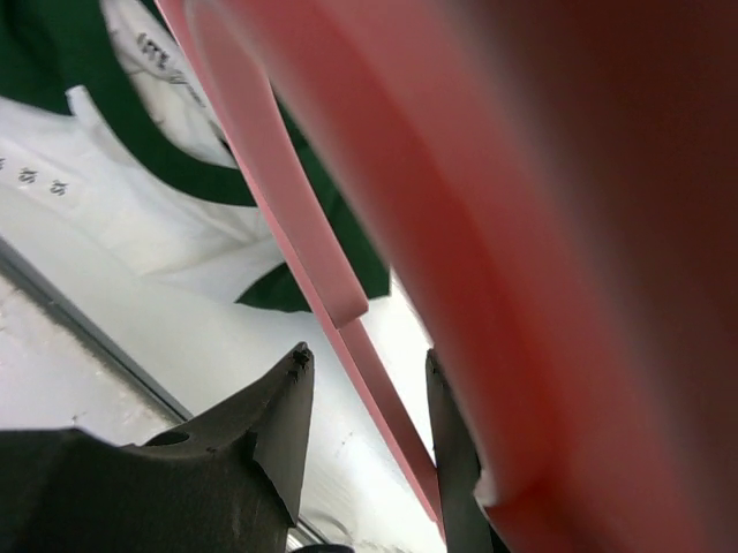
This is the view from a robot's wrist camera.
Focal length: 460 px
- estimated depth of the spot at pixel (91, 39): 228 mm
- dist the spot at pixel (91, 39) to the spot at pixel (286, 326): 202 mm
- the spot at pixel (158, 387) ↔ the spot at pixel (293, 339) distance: 106 mm
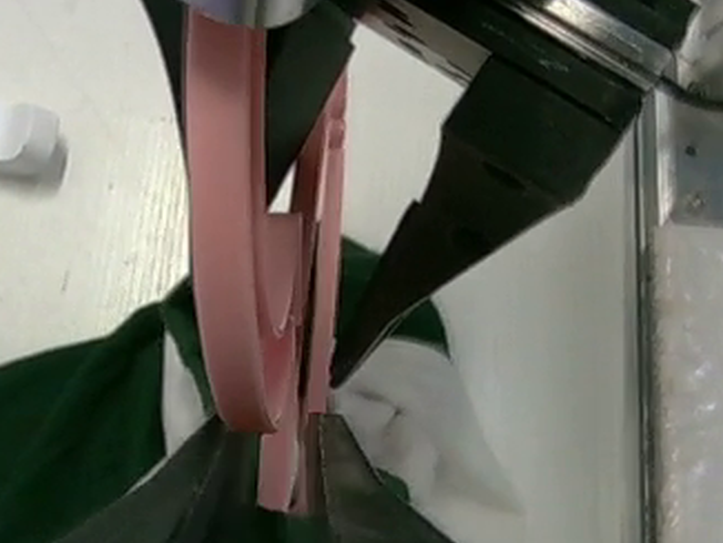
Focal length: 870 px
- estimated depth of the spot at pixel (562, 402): 413 mm
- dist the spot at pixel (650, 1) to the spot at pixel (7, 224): 341 mm
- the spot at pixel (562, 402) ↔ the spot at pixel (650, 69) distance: 308 mm
